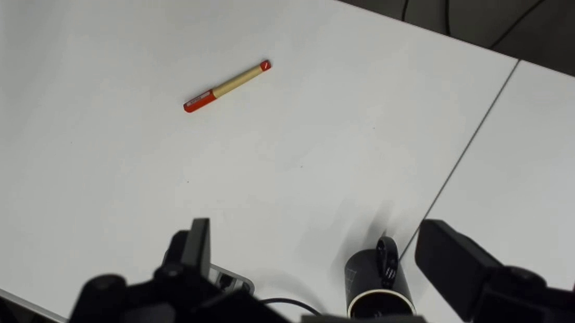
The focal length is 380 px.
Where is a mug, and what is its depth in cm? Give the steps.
Pixel: (377, 286)
Edges: (345, 279), (403, 275)
Span in the image = √((403 − 345)² + (279 − 275)²) = 58 px
Physical span ≈ 7.8 cm
Depth = focal length × physical span / span in the image = 380 × 7.8 / 58 = 51.1 cm
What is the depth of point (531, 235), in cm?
51.3
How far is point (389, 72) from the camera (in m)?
0.477
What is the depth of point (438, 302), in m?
0.583
